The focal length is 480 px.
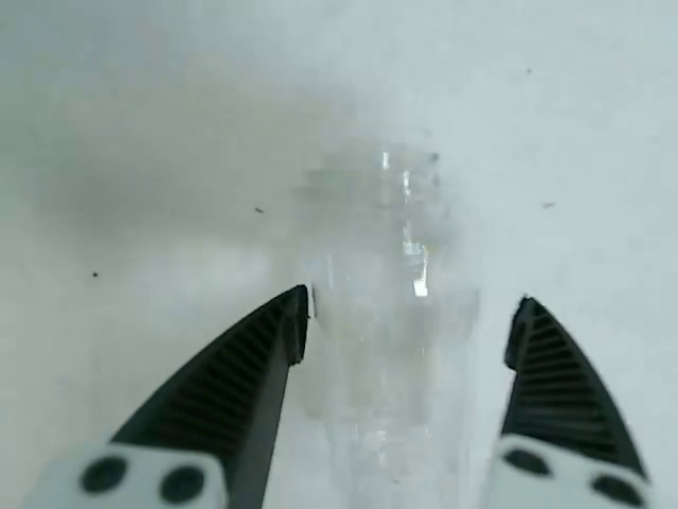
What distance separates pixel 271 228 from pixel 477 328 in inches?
2.65

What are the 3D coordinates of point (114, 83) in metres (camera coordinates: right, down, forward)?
(-0.057, -0.041, 0.116)

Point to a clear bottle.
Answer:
(397,319)

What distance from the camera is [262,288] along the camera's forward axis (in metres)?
0.139

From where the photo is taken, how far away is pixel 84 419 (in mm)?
159

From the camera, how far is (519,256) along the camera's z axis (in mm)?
133

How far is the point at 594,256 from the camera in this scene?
0.132 metres

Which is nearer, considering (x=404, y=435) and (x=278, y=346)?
(x=278, y=346)

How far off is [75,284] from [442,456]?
12.9cm

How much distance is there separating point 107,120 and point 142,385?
8.3cm

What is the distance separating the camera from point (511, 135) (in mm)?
119

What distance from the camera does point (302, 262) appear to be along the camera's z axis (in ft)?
0.443

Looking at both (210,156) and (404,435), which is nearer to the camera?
(210,156)

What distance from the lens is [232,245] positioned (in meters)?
0.133

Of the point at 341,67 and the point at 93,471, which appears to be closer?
the point at 93,471

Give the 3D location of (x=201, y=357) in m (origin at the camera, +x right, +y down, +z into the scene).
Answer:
(-0.031, 0.022, 0.102)

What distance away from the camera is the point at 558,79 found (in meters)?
0.113

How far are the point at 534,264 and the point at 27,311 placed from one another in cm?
14.8
